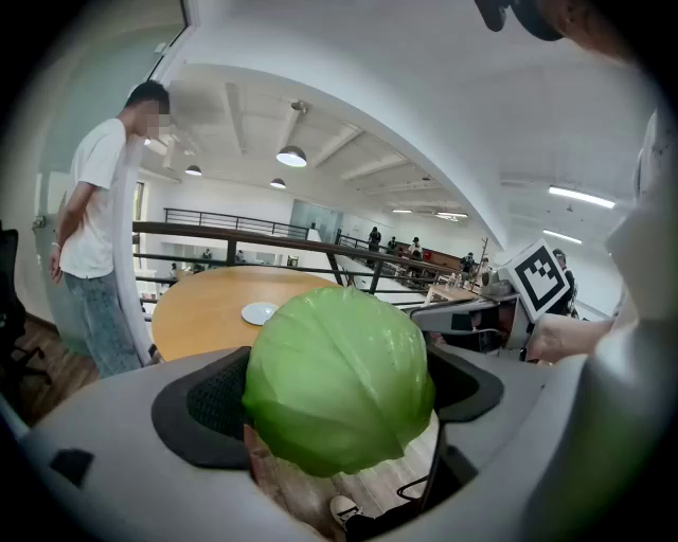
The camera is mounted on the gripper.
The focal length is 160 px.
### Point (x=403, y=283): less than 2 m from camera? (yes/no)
No

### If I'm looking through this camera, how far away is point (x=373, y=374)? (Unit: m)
0.082 m

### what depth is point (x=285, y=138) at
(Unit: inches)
152.2 in

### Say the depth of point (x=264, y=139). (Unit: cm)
406.4 cm

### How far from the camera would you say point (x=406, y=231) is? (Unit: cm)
733.0 cm

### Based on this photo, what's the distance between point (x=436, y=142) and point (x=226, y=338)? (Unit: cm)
263.5 cm

